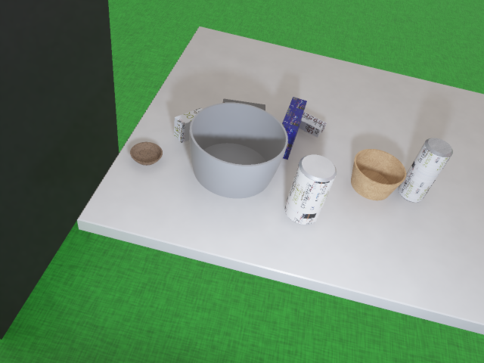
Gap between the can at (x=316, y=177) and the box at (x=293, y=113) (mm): 112 mm
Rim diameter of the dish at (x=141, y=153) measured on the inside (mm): 57 mm
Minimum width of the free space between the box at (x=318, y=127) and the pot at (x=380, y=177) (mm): 120 mm
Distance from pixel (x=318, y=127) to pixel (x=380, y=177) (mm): 177 mm
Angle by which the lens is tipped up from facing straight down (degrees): 45 degrees
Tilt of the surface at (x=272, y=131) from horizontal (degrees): 85 degrees
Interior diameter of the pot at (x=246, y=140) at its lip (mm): 177 mm
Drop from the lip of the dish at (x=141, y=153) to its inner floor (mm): 11 mm
